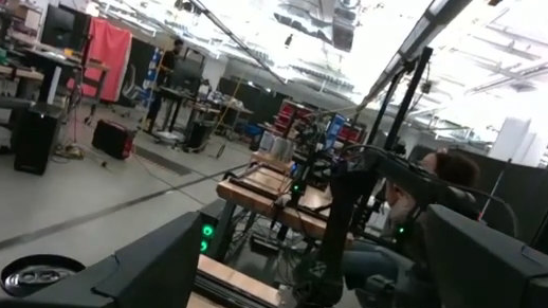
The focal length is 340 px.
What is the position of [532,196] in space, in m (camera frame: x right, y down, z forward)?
(2.438, 0.401, 3.215)

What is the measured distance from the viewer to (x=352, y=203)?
0.767 m

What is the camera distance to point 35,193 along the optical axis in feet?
9.146

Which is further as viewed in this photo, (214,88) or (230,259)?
(214,88)

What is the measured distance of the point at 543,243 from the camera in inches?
25.64

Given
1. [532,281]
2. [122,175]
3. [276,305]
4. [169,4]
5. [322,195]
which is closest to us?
[532,281]

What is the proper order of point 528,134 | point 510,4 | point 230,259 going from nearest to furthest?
point 230,259
point 510,4
point 528,134

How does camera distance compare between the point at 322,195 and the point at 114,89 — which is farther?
the point at 114,89

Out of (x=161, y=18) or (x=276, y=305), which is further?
(x=161, y=18)

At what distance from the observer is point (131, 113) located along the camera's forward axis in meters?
6.114

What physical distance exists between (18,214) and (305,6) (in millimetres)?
4551

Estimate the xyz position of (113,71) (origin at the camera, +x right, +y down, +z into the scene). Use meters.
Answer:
(-2.687, -1.378, 5.735)

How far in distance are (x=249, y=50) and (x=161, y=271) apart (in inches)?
229.66

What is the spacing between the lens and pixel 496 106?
16.303 ft

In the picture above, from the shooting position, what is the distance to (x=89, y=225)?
2592mm

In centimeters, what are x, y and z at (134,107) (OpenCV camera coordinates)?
(-249.0, -82.8, 611.6)

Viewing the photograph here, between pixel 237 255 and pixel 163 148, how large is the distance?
132.80 inches

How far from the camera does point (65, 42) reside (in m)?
4.095

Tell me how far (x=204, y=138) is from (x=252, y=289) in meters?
5.282

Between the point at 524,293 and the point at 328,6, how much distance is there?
17.944ft

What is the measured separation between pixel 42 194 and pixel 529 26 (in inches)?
191.88

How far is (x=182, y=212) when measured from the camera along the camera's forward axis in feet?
11.302

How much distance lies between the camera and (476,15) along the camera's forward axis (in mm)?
3459
